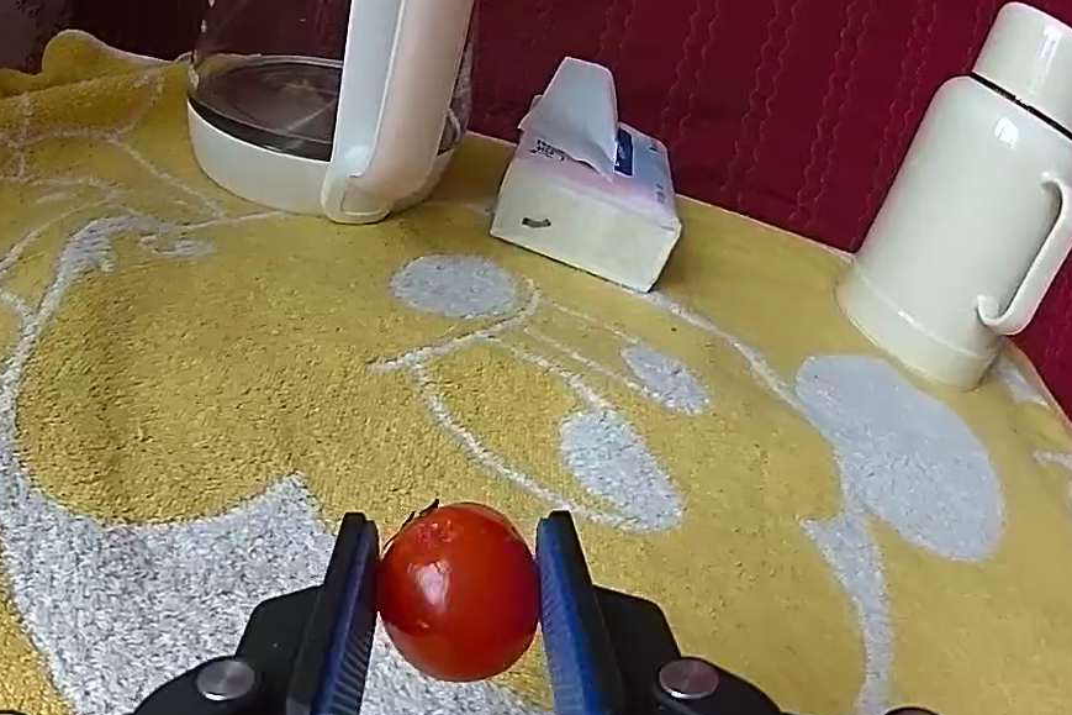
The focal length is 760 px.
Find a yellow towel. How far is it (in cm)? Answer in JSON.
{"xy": [8, 420], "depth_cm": 19.5}
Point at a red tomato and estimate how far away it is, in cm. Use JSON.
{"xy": [460, 582], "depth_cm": 11.3}
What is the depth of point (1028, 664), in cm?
22.1
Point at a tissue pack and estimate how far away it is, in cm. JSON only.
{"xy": [590, 196], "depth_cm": 37.1}
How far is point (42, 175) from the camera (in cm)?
32.2
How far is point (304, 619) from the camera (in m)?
0.096
